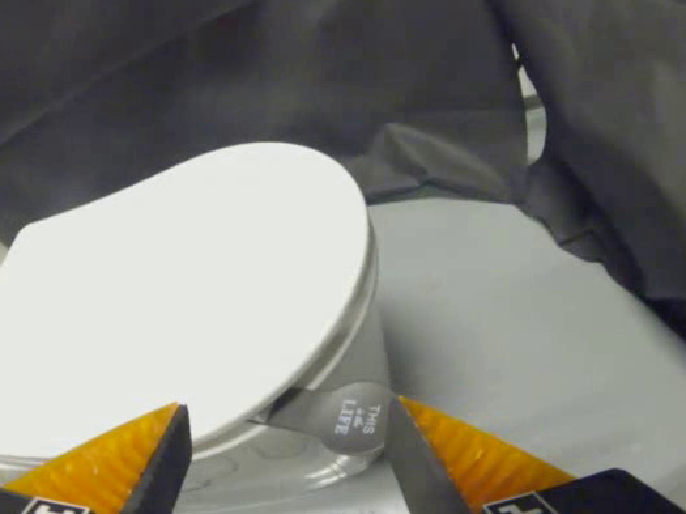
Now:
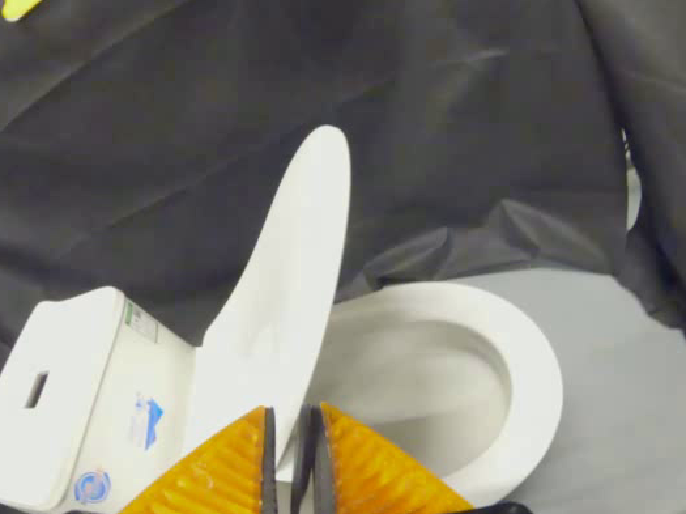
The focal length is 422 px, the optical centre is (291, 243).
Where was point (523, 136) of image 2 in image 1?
[400, 52]
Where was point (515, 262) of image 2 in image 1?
[404, 190]
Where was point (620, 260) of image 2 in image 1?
[523, 188]
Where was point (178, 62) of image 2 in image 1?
out of view
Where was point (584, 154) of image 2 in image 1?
[473, 71]
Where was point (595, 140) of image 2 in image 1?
[484, 54]
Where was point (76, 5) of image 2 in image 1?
out of view
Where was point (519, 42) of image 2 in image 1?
out of view
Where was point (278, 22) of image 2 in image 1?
out of view
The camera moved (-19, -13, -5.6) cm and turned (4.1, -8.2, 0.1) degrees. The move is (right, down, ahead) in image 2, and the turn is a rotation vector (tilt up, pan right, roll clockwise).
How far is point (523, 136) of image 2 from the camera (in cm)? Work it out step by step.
Match in image 1: (400, 52)
Lens distortion: too large to triangulate
Depth ≈ 84.0 cm
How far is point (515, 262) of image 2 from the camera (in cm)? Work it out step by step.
Match in image 1: (404, 190)
Lens distortion: too large to triangulate
Depth ≈ 101.7 cm
